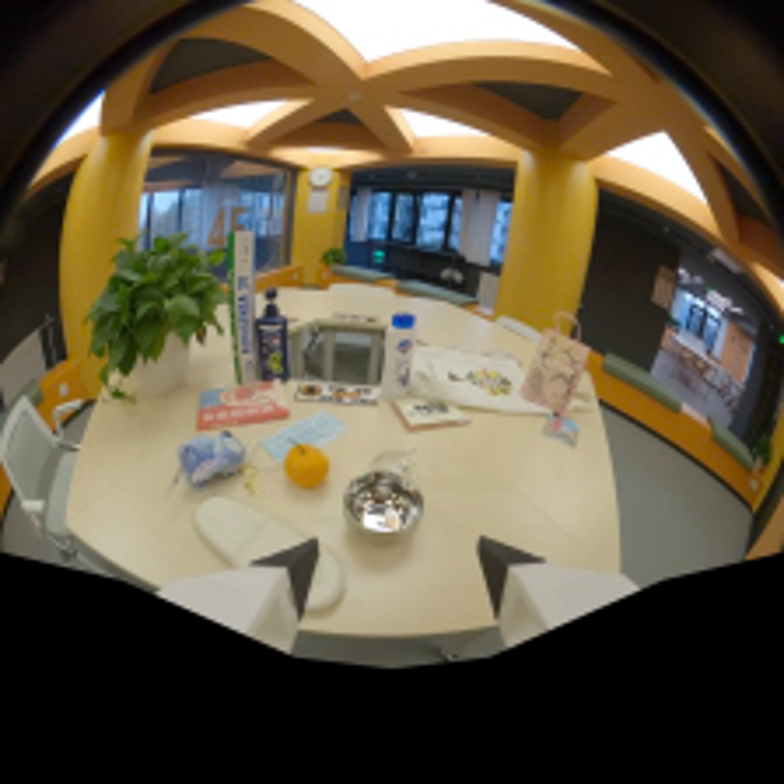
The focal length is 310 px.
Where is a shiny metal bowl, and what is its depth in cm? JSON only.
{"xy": [383, 502], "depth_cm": 41.4}
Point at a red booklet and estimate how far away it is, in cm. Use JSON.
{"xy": [239, 407], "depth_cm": 61.9}
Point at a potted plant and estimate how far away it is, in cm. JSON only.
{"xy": [155, 306], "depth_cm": 45.5}
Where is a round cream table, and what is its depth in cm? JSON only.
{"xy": [509, 481], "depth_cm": 53.9}
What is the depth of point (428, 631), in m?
0.287
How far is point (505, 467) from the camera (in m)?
0.573
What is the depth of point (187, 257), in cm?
50.5
